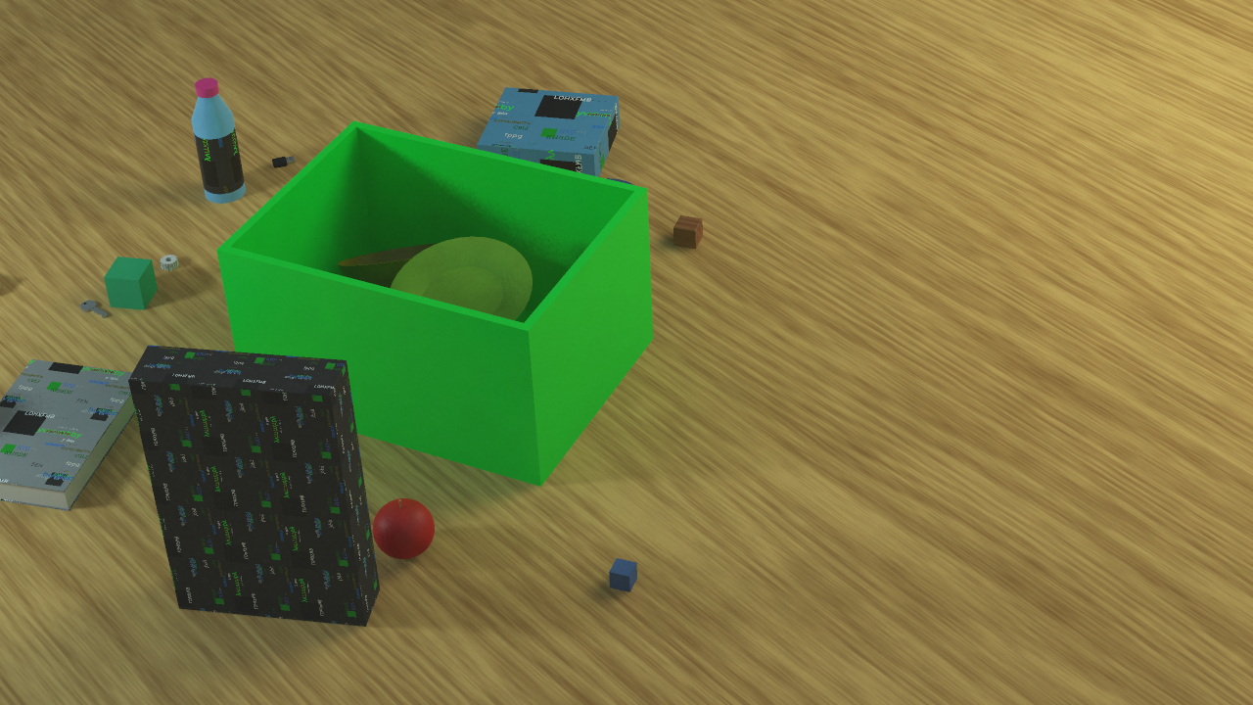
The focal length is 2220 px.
Give me the direct distance from the bottle at x=216, y=145 to the block at x=623, y=575.
0.95 meters
What is the distance between the camera and the block at x=623, y=575?
2.36 meters
Where along the depth axis is the gear at x=169, y=262, counting from the camera?
2.88 meters
Is the book at x=59, y=430 more in the foreground than pixel x=708, y=90? (Y/N)
Y
Is the bottle at x=216, y=145 more than 1 meter from where the picture was taken? (Y/N)
Y
Depth to pixel x=430, y=280, please.
2.60 meters
If I'm looking through this camera, how far away is pixel x=895, y=362?
2.67 meters
